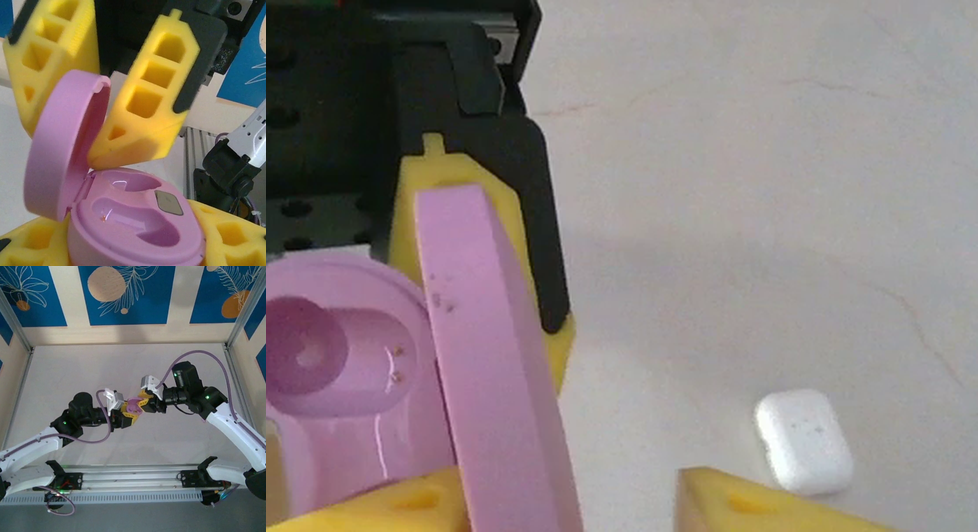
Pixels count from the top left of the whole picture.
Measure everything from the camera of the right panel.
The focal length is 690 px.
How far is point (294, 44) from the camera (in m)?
0.12
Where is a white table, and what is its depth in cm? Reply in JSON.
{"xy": [857, 182], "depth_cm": 52.5}
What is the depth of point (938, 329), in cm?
45.0
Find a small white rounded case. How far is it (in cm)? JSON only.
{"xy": [801, 440], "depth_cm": 38.1}
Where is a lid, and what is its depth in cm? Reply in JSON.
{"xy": [510, 427], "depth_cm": 6.5}
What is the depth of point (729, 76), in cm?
59.4
